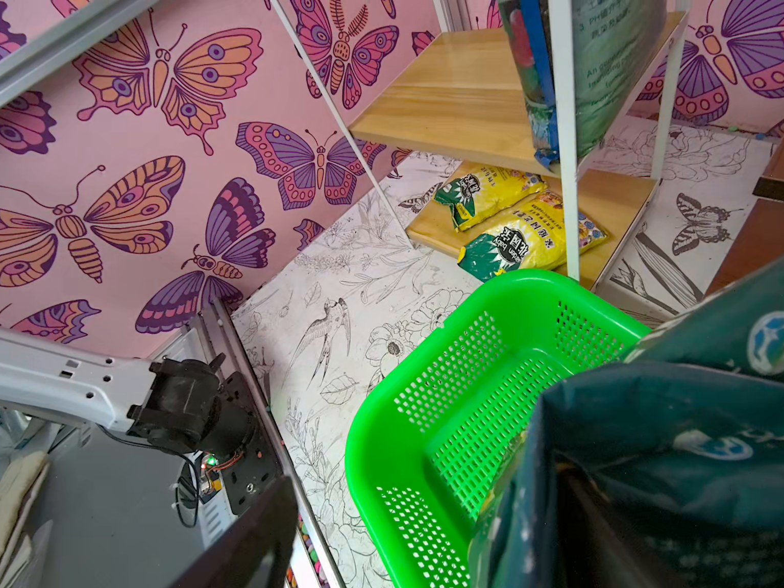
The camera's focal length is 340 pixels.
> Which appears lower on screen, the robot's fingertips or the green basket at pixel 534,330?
the robot's fingertips
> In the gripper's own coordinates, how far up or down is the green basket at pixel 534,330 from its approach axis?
down by 4.4 in
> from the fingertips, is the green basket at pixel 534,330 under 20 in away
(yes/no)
yes
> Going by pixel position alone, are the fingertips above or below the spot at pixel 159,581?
above
